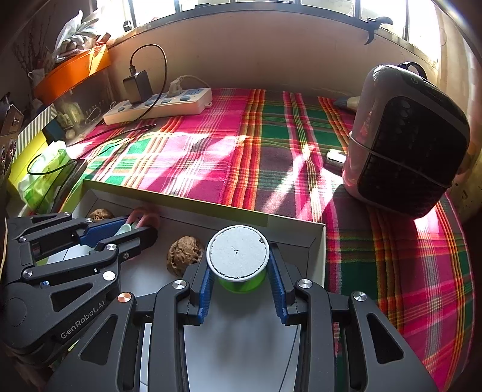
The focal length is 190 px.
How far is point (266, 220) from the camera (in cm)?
11.7
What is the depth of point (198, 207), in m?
0.127
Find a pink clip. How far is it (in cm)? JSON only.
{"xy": [149, 218], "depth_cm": 13.6}
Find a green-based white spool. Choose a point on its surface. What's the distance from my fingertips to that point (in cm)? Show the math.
Where the fingertips would meet: at (241, 253), depth ≈ 12.9 cm
Green-based white spool: at (238, 251), depth ≈ 9.6 cm
Forward = object depth - fingertip depth = 9.6 - 12.9 = -3.3 cm
Right of the fingertips ≈ -0.2 cm
Down from the fingertips ≈ -1.1 cm
Total distance = √(forward² + right² + down²) = √((-3.3)² + (-0.2)² + (-1.1)²) = 3.5 cm
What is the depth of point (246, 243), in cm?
9.8
